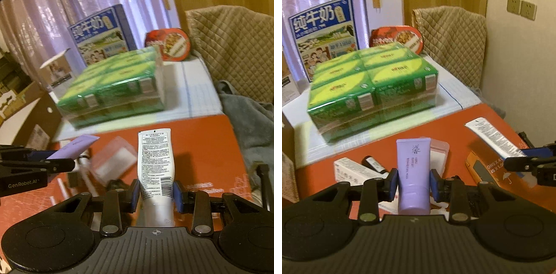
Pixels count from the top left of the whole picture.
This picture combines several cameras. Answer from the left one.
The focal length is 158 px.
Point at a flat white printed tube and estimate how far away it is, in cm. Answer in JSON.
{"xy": [156, 160], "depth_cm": 16.7}
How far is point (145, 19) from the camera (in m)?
1.079
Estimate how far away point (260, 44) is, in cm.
45.9
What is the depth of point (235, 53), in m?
0.519
